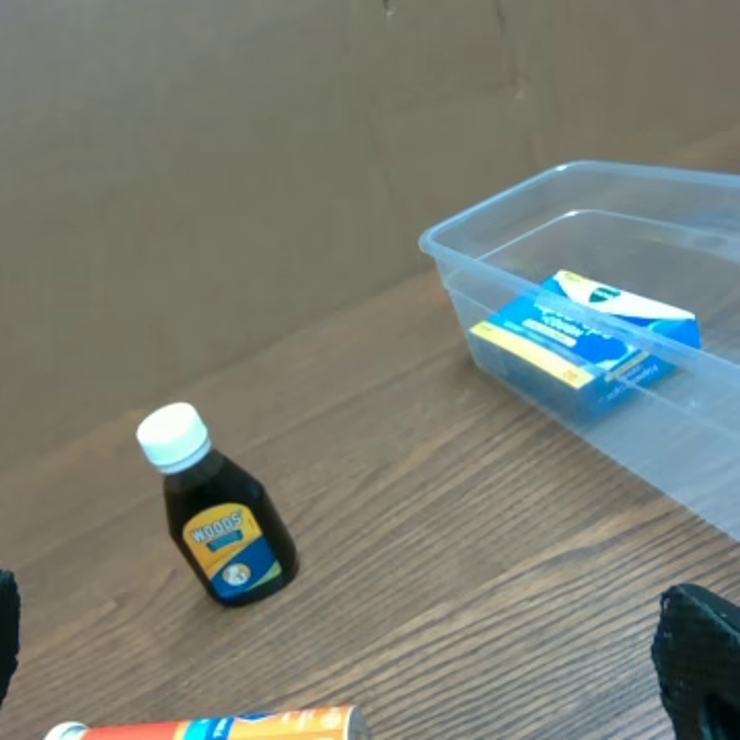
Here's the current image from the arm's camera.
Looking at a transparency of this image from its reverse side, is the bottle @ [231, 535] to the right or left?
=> Right.
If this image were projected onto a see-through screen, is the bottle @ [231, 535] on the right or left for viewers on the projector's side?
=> Left.
